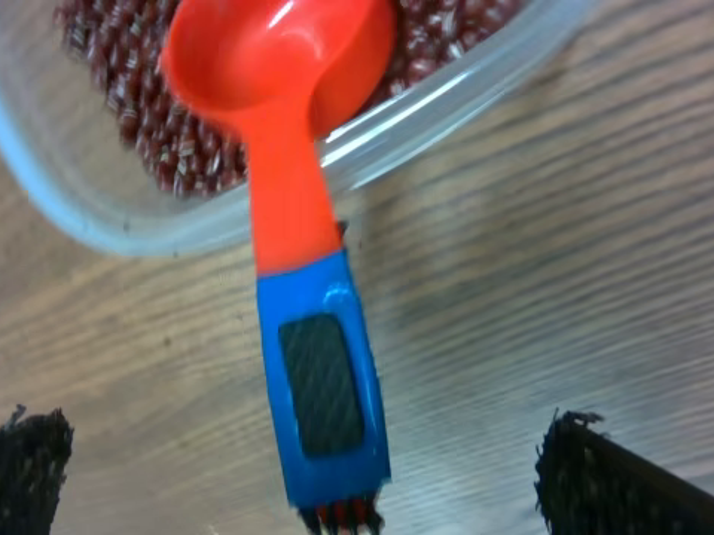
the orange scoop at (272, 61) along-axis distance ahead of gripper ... 3.4 inches
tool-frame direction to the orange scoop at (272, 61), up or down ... up
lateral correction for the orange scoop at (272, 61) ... left
